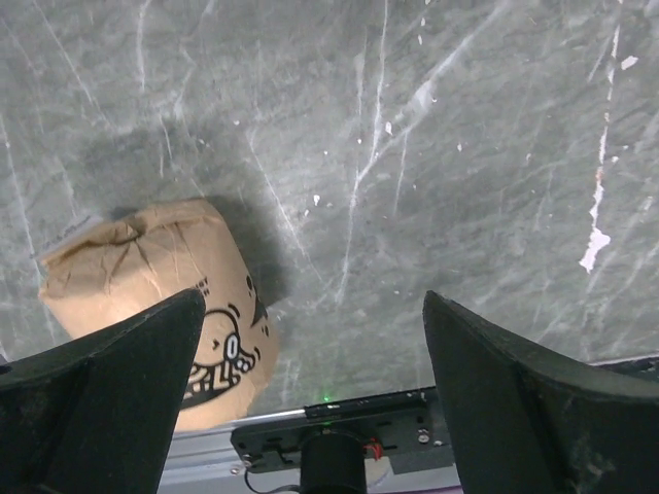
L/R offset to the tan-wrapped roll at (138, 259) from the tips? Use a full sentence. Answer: I need to move sideways to line up with the tan-wrapped roll at (138, 259), and the move is 9.6 centimeters left.
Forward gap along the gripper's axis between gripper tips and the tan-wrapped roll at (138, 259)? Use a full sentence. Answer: The along-axis distance from the fingertips to the tan-wrapped roll at (138, 259) works out to 4.1 centimeters.
